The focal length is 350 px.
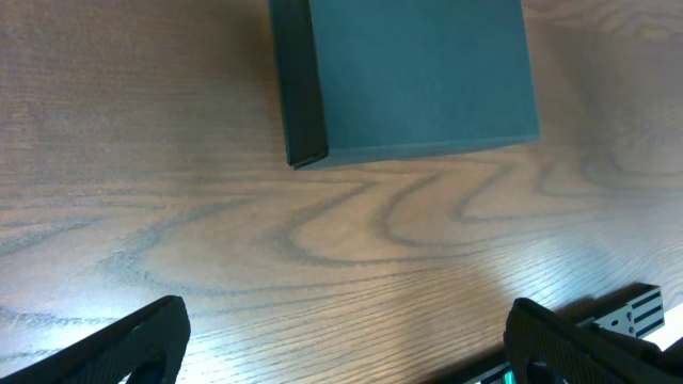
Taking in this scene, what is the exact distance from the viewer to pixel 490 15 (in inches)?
11.07

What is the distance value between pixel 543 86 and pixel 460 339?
0.331m

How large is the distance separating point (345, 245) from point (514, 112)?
184mm

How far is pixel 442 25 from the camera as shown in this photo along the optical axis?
0.258m

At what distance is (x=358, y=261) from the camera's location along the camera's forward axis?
316mm

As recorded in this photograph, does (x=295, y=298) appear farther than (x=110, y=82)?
Yes

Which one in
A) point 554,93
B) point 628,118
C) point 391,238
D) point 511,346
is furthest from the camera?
point 628,118

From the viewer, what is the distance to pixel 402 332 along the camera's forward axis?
334mm

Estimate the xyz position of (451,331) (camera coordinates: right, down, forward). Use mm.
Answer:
(112, 145, 360)

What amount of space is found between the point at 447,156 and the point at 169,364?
0.331 meters

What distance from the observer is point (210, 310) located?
0.854 ft

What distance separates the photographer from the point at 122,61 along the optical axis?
242 mm

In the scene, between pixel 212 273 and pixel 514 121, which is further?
pixel 514 121

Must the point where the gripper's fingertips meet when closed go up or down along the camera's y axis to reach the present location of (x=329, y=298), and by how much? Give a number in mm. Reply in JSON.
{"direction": "down", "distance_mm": 58}

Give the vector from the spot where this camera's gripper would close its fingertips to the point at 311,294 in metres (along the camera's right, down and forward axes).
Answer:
(-0.027, 0.053, 0.200)

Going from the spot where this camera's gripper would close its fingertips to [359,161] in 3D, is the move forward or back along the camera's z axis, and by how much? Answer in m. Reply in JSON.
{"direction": "forward", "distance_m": 0.170}

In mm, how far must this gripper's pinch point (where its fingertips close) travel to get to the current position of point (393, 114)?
168

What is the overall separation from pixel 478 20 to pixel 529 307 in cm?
26.0

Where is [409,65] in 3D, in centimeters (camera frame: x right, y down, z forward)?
(4.5, -8.9, 24.3)

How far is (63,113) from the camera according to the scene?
226mm

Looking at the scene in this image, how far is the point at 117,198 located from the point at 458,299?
32.4 cm

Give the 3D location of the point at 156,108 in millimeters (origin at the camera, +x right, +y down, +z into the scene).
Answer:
(-137, -61, 250)

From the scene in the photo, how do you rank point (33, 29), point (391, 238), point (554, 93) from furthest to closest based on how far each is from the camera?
point (554, 93)
point (391, 238)
point (33, 29)

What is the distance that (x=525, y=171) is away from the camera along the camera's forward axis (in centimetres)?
42.1

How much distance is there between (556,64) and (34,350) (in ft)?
1.967

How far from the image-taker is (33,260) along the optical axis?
0.709 feet

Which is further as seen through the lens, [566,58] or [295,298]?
[566,58]
